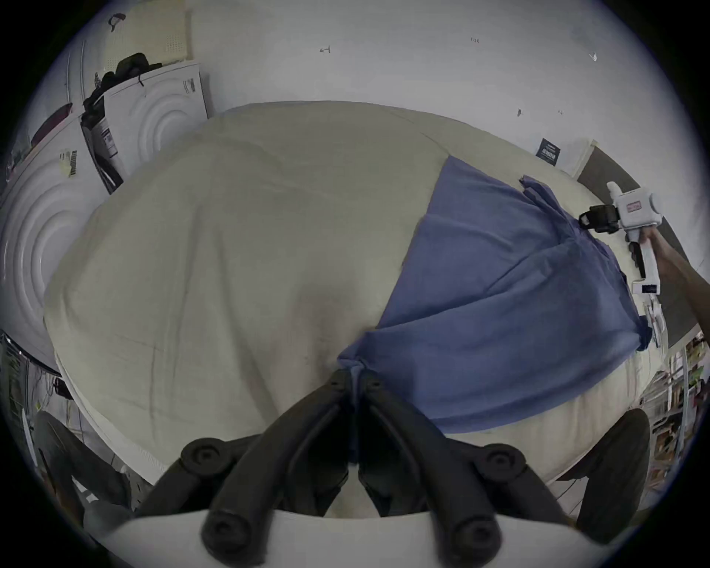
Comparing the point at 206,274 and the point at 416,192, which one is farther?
the point at 416,192

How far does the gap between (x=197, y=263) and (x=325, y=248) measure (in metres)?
0.13

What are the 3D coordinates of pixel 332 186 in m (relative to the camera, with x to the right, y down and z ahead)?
(-0.027, -0.118, 0.233)

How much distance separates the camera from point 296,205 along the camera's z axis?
0.21 metres

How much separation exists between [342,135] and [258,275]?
13.47 inches

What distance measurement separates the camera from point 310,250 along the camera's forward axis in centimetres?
17.7

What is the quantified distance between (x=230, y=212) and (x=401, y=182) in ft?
0.70

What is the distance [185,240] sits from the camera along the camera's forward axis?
0.18 m

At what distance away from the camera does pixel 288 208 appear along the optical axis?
205 mm

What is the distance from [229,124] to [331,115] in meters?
0.33

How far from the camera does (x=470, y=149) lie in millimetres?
405

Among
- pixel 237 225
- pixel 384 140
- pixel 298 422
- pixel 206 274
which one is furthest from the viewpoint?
pixel 384 140

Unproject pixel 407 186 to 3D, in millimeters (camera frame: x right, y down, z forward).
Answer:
(67, -126, 246)

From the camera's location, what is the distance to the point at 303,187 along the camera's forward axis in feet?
0.75

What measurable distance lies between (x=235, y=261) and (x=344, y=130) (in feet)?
1.23

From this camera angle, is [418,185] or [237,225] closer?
[237,225]

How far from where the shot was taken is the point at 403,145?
33.8 centimetres

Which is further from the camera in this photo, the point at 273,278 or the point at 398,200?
the point at 398,200

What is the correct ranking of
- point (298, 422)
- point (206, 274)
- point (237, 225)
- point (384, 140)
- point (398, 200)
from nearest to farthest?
point (298, 422) → point (206, 274) → point (237, 225) → point (398, 200) → point (384, 140)

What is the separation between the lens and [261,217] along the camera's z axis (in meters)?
0.20

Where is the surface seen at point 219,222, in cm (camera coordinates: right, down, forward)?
(-14.7, -6.7, 19.1)

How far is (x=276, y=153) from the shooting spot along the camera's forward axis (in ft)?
0.94

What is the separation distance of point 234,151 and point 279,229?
0.895 feet
